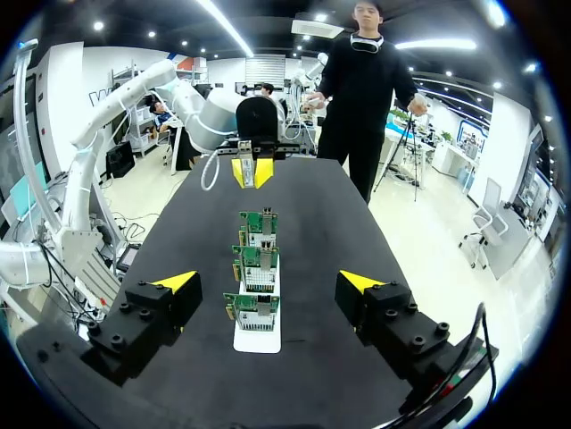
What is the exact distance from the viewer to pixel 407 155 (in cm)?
313.0

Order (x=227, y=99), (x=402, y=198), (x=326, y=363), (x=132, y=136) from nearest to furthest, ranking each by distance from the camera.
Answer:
(x=326, y=363)
(x=227, y=99)
(x=402, y=198)
(x=132, y=136)

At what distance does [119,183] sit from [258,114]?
3115 millimetres

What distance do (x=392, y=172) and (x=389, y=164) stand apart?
1.968 ft

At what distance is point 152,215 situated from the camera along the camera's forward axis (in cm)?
168.5

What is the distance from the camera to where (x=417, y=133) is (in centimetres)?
217.7

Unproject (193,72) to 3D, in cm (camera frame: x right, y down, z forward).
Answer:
(-270.4, -448.7, 460.1)

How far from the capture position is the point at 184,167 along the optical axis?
2479 millimetres

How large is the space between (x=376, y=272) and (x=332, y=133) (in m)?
0.89

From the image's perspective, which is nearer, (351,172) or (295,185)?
(295,185)

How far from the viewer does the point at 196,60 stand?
181.40 inches

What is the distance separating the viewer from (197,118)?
16.53 inches

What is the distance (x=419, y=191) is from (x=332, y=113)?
236.3 cm

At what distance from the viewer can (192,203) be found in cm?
57.6

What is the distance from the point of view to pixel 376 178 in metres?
2.42

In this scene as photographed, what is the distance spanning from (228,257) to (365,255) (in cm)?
32.7

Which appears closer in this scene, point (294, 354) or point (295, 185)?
point (294, 354)

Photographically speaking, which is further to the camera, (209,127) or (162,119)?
(162,119)

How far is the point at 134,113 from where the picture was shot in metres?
2.50

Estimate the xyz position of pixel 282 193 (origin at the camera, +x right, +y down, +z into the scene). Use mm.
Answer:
(24, -50, 625)

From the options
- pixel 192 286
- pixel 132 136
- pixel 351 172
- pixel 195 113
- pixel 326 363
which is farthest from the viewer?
pixel 132 136

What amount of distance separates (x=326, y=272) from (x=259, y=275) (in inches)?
6.65

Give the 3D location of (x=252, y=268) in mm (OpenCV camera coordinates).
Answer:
(-34, 91, 276)
